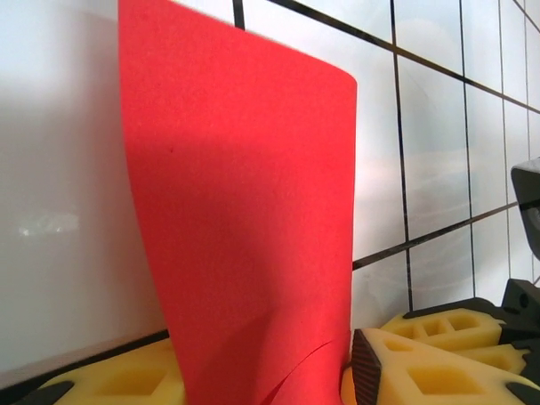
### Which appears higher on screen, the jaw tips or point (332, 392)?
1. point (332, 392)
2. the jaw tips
2.

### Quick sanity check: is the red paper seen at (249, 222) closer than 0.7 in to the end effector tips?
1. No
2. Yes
1.

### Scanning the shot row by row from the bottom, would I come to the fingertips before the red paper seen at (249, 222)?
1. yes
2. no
1.

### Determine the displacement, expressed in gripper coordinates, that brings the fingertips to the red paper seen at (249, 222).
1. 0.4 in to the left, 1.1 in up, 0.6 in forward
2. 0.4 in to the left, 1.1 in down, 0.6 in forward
1.

